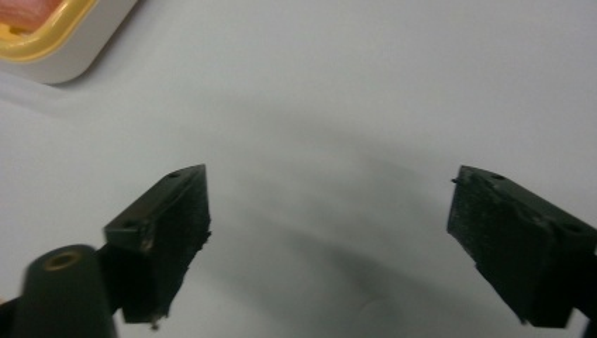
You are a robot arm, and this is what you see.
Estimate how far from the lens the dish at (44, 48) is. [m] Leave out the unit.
0.159

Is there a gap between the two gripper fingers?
Yes, there is.

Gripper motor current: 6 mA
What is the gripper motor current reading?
6 mA

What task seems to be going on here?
Possibly picking or placing an item at a container

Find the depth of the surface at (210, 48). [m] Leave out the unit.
0.194

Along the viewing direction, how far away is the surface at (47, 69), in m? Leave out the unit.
0.168

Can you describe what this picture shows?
Two dark gripper fingers are held open above a mostly bare, pale surface, with part of a yellow and white container holding something pinkish at the top left.

